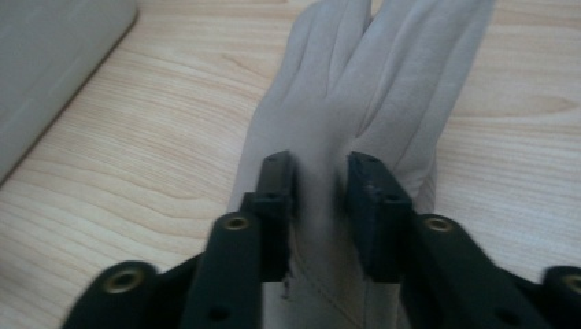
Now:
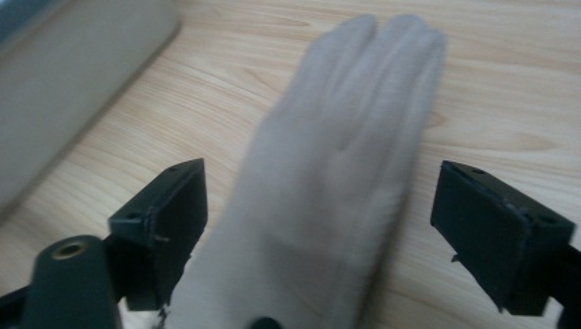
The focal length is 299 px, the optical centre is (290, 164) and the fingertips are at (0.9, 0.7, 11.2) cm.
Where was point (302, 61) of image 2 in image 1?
[288, 39]
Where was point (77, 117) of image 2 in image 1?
[22, 126]
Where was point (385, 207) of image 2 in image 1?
[413, 191]
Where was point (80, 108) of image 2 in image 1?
[25, 116]
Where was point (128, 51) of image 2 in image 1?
[79, 44]
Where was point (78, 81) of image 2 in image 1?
[19, 83]
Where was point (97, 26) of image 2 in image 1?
[36, 14]
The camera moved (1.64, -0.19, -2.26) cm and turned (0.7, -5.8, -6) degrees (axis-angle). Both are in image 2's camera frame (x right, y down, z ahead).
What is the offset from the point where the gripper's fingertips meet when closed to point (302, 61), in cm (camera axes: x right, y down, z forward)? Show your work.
In image 1: (288, 39)
Lens distortion: small
With the camera's turn undone = (288, 39) rotated by (-0.7, 5.8, 6) degrees = (331, 45)
Disparity in x = 331 - 302 = 29 px
Pixels from centre = 331 - 290 = 41 px
Depth = (focal length · move right - pixels from centre · move ahead) / disparity = (299 · 1.64 - 41 · (-2.26)) / 29 = (490.36 - (-92.66)) / 29 = 583.02 / 29 = 20.1 cm
Right of the camera = (x - centre x) · depth / focal length = (302 - 290) · 20.1 / 299 = 0.8 cm
Down from the camera = (y - centre y) · depth / focal length = (61 - 164) · 20.1 / 299 = -6.9 cm
From the fingertips = (right, down, depth) - fingertips = (0.8, -6.9, 20.1) - (0.9, 0.7, 11.2) = (-0.1, -7.6, 8.9) cm
Would the fingertips close on that exact spot? no
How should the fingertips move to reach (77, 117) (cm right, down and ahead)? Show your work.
In image 1: (22, 126)
Lens distortion: small
With the camera's turn undone = (22, 126) rotated by (-0.7, 5.8, 6) degrees = (77, 108)
Disparity in y = 108 - 117 = -9 px, too small to triangulate
Depth ≈ 21.8 cm
Right of the camera ≈ -15.7 cm
Down from the camera ≈ -3.5 cm
From the fingertips = (right, down, depth) - fingertips = (-15.7, -3.5, 21.8) - (0.9, 0.7, 11.2) = (-16.6, -4.2, 10.6) cm
Would the fingertips close on that exact spot? no
